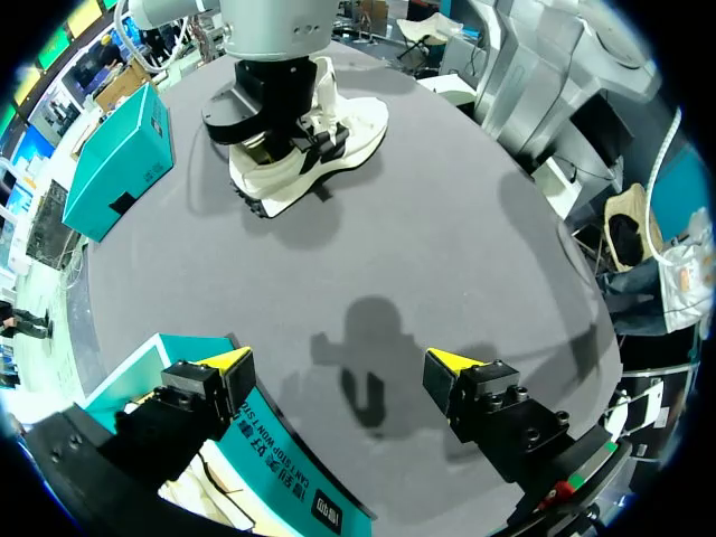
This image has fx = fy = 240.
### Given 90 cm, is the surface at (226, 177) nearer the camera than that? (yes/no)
Yes

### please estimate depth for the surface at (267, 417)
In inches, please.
About 9.3 in

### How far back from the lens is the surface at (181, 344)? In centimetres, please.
About 18.2 cm

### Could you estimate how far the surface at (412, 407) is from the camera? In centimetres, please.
About 26.3 cm

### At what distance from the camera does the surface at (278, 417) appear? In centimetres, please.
About 25.8 cm

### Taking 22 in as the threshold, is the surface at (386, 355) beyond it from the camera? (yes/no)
No

